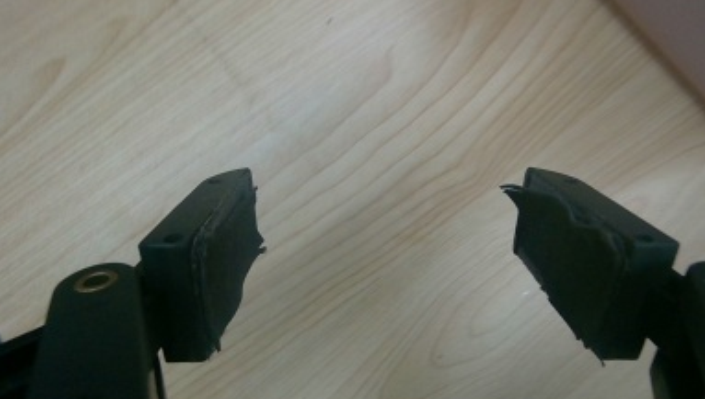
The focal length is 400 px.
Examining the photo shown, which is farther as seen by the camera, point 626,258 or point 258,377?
point 258,377

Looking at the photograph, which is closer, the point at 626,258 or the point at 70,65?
the point at 626,258

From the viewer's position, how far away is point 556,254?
0.089 meters

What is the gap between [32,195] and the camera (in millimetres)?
190

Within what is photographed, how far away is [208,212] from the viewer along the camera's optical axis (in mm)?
85

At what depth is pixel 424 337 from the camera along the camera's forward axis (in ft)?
0.570

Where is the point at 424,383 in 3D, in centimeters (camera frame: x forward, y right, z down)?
(17.0, 3.1, 8.0)

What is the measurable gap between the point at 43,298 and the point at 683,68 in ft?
1.028

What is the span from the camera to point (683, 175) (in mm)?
184

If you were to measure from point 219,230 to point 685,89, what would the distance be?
226 mm

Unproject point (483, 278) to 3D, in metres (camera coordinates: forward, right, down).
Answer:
(0.177, 0.059, 0.036)

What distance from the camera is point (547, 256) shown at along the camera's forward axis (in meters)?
0.093

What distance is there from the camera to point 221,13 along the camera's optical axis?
0.202m

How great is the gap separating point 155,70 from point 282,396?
0.165 meters

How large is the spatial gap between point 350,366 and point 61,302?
129mm

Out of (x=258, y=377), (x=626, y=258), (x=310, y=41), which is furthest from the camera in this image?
(x=310, y=41)

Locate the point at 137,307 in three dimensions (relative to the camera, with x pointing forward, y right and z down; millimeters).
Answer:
(65, -35, 18)

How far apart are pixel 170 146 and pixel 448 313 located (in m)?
0.151

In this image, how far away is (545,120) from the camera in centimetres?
19.0

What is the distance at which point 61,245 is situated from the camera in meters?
0.186

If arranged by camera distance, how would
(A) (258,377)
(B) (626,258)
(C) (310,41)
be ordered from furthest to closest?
(C) (310,41) → (A) (258,377) → (B) (626,258)

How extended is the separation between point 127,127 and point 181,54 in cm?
4.4

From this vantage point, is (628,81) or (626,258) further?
(628,81)
